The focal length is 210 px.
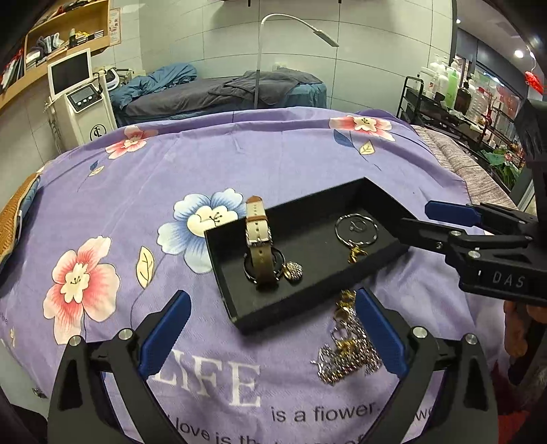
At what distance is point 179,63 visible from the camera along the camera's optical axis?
128.9 cm

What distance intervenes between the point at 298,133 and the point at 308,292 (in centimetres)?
36.8

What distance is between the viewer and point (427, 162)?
0.314 meters

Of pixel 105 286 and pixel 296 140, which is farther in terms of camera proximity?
pixel 296 140

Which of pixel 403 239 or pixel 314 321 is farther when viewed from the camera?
pixel 314 321

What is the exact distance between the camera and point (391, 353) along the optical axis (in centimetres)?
6.6

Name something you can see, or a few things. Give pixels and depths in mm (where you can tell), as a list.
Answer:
- purple flowered bed cover [239, 170]: 329 mm
- black tray [239, 317]: 129 mm
- lamp [326, 37]

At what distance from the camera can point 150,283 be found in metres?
0.190

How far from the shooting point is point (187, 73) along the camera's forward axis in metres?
1.311

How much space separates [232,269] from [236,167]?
0.646ft

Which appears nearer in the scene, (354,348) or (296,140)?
(354,348)

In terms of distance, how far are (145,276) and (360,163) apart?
1.170ft

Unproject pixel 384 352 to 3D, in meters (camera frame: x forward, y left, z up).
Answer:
(0.071, -0.049, -0.053)

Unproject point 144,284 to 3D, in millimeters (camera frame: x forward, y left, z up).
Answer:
(189, 137, -57)

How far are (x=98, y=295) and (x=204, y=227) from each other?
16.0cm

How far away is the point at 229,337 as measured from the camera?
6.03 inches

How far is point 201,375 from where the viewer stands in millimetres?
125

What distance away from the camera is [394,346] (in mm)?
65
